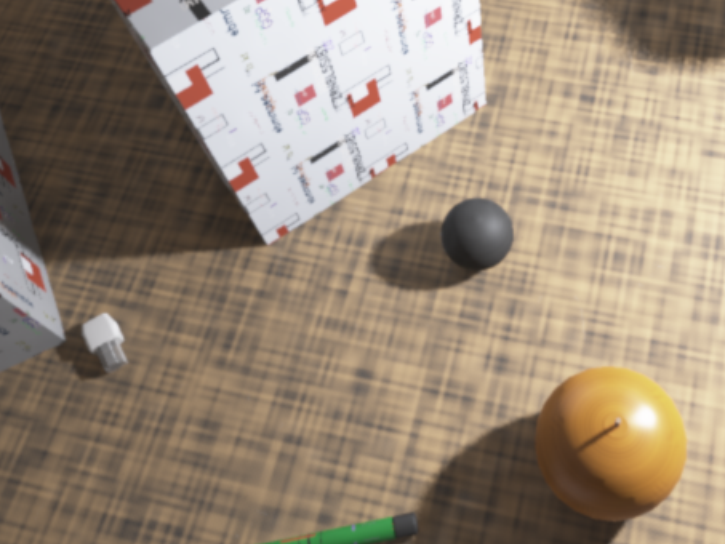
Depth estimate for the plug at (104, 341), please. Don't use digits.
fifty-four centimetres

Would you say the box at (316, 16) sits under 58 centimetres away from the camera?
yes

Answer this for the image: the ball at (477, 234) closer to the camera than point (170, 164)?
yes

